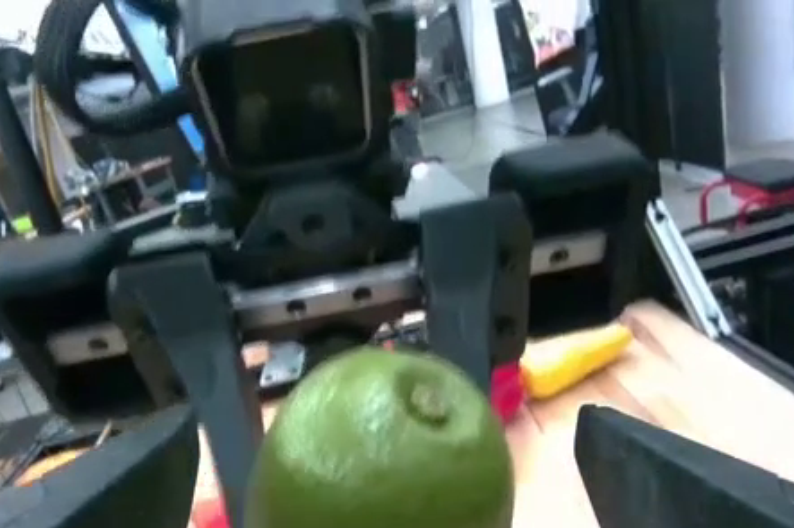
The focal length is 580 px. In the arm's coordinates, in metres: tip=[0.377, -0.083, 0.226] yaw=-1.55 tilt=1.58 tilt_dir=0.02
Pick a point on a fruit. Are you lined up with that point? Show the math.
Fruit: at (380, 489)
Going straight down, the gripper lands at: (392, 428)
Gap right in the image ≈ -0.002 m
Gap up in the image ≈ -0.024 m
Image right, in the arm's axes = (cos(yaw), sin(yaw)) = (cos(-1.55), sin(-1.55)) = (0.021, -1.000)
Image up, in the arm's axes = (-sin(yaw), cos(yaw)) = (1.000, 0.021)
Move = gap right × image right + gap up × image up = -0.002 × (0.021, -1.000) + (-0.024) × (1.000, 0.021) = (-0.024, 0.001) m
Target = tip + move = (0.377, -0.083) + (-0.024, 0.001) = (0.353, -0.082) m
Distance to move = √((-0.024)² + 0.001²) = 0.024 m
Lined up (within 0.02 m)? 0.024 ≥ 0.02, so no
